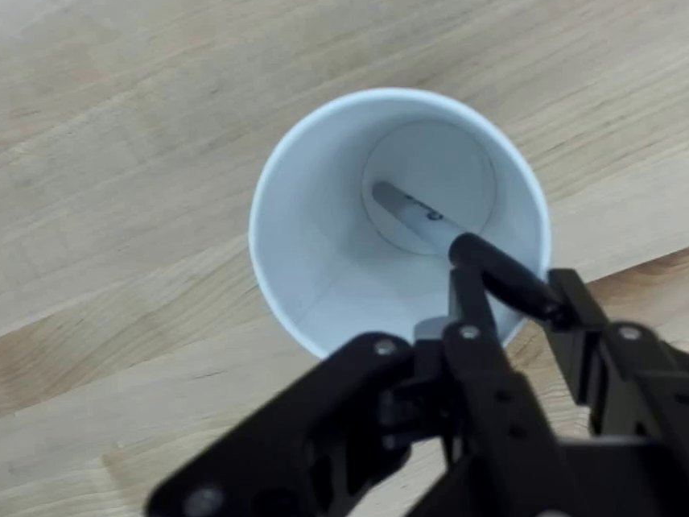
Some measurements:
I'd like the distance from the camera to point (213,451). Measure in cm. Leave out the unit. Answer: 9.5
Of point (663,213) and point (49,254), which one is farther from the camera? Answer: point (49,254)
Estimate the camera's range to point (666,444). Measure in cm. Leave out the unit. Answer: 8.4
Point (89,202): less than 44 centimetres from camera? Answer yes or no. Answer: Yes
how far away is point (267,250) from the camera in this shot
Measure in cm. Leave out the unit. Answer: 18.6
